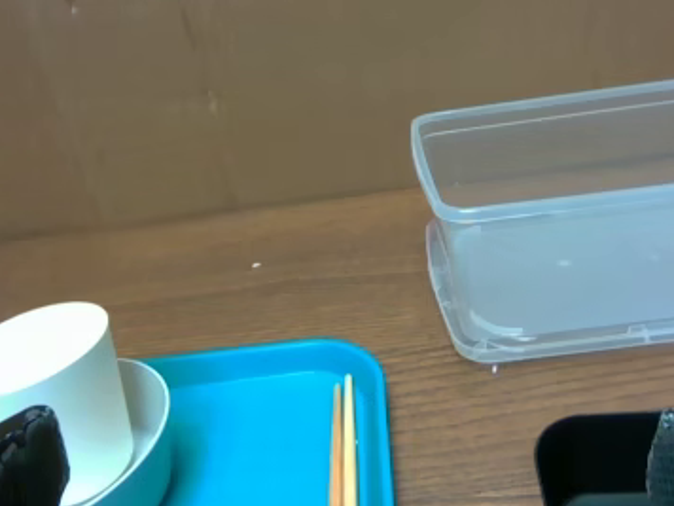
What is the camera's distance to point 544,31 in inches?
21.52

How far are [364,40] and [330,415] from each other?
351 millimetres

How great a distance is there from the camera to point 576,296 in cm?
36.2

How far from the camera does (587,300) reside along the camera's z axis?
364 mm

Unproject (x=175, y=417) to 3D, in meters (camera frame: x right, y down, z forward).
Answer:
(-0.098, 0.100, 0.383)

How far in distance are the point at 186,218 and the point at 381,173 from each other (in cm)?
21.2

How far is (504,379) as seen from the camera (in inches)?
14.45

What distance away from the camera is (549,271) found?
352 mm

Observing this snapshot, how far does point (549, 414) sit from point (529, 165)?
0.722ft

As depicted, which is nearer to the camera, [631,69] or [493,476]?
[493,476]

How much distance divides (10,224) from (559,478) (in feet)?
2.02

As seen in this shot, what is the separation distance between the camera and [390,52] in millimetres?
561

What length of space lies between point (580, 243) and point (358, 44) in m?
0.31

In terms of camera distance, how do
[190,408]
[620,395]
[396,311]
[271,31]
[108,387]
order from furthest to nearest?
[271,31] → [396,311] → [190,408] → [620,395] → [108,387]

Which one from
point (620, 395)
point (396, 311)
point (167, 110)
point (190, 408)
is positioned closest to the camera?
point (620, 395)

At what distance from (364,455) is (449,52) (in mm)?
385

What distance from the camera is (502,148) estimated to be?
0.48 meters

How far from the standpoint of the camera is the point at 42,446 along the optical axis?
92 mm

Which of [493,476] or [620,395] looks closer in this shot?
[493,476]

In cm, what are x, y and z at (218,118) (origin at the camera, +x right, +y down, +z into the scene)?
(-11.6, -13.3, 60.1)

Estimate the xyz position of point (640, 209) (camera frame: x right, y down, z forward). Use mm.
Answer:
(164, -24, 325)

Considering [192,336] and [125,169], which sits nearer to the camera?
[192,336]

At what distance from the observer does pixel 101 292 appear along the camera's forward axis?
0.54m
